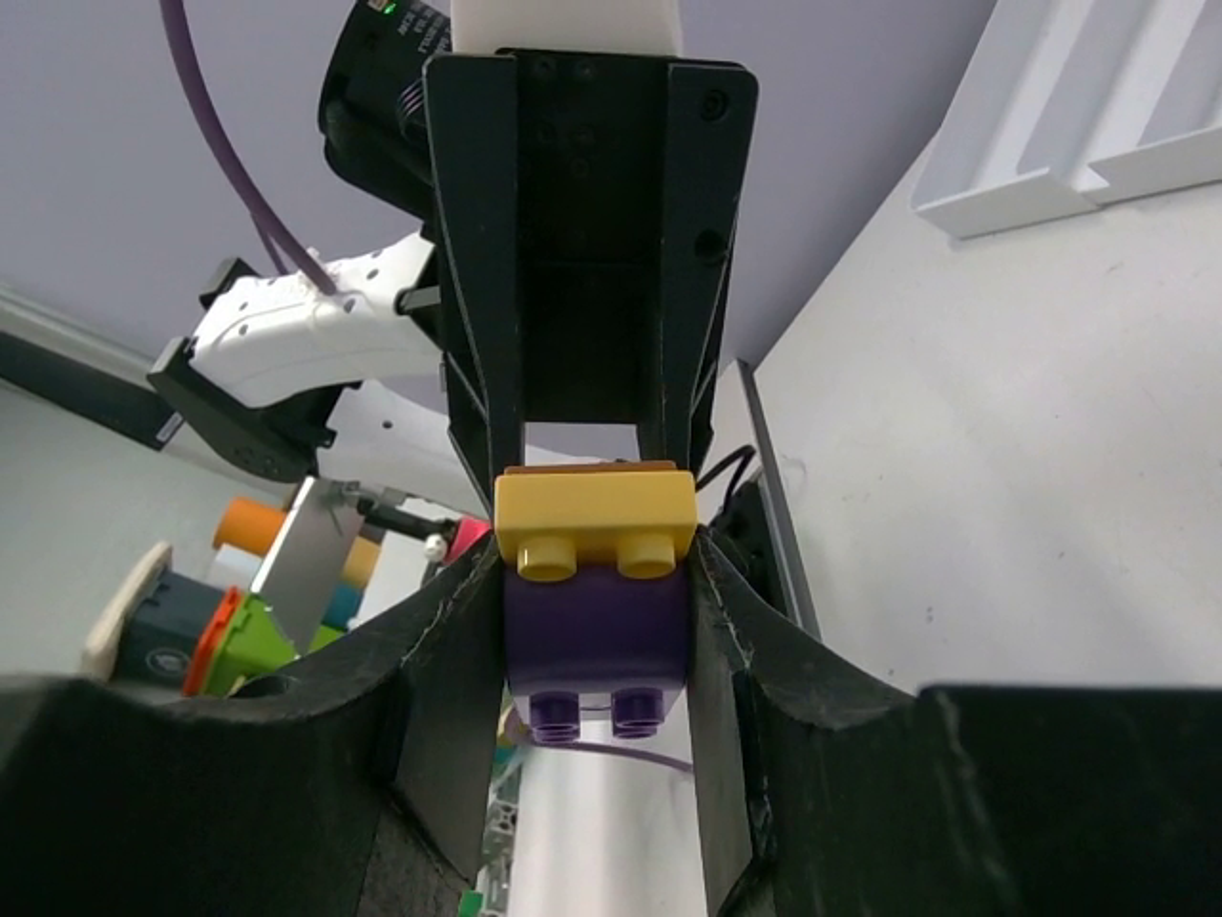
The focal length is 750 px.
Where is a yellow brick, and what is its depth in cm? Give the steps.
Location: (596, 512)
Opposite edges: (495, 526), (695, 520)
Size in pixels = sqrt((695 - 495)^2 + (526 - 520)^2) = 200 px
Physical size ≈ 3.1 cm
Distance from the camera = focal length * physical size / size in pixels = 750 * 3.1 / 200 = 11.6 cm
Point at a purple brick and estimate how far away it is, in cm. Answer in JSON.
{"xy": [596, 640], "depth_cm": 12.2}
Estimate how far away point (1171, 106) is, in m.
0.371
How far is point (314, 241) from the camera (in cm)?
72.8
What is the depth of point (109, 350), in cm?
78.0
